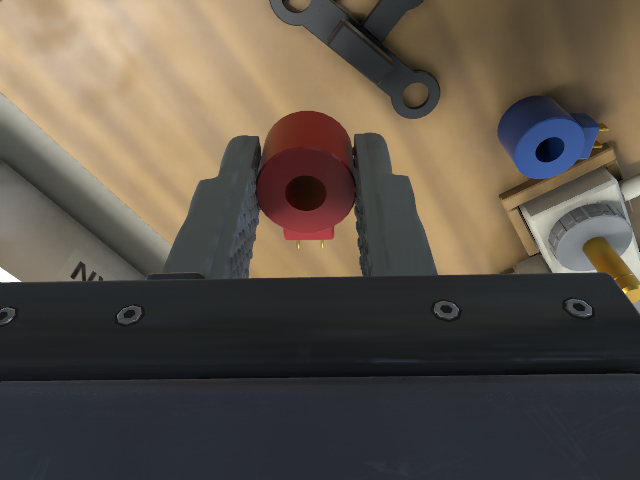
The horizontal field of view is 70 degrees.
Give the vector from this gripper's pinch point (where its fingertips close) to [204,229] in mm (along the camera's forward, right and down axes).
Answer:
(-50, -24, 26)

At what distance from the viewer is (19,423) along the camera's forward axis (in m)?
0.058

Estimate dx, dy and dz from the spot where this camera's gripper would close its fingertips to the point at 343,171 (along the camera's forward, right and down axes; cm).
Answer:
(-2.3, 1.1, 0.8)

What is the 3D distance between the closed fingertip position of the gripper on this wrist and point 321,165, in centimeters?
2.5

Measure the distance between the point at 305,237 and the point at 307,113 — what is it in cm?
4.2

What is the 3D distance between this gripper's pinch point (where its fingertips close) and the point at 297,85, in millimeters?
79

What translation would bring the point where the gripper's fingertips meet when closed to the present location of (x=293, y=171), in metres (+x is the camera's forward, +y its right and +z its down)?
(-0.023, -0.004, 0.008)

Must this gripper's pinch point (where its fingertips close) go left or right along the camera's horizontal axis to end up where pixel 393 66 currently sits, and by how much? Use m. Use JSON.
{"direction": "right", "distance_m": 0.038}

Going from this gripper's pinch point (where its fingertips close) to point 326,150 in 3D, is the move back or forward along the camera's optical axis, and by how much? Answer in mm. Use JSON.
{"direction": "back", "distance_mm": 26}

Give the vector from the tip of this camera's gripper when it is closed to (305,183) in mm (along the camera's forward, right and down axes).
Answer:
(0, -1, 8)

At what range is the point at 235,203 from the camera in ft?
0.401

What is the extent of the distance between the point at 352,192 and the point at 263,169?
28 millimetres

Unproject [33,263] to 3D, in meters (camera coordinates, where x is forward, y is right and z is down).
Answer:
(0.248, -0.155, 0.013)

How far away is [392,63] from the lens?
0.673 ft

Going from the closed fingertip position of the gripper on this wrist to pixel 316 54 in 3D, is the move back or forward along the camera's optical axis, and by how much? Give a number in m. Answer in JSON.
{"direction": "forward", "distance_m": 0.054}

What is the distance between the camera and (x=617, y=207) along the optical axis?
0.241 m

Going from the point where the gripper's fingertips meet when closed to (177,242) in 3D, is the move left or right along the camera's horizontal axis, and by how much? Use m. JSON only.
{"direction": "left", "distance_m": 0.030}

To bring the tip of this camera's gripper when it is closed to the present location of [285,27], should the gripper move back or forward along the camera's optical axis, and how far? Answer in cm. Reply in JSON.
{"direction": "forward", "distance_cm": 4.7}

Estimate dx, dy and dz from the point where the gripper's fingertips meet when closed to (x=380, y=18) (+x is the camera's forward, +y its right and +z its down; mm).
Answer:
(41, 31, -70)

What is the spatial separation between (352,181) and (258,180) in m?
0.029
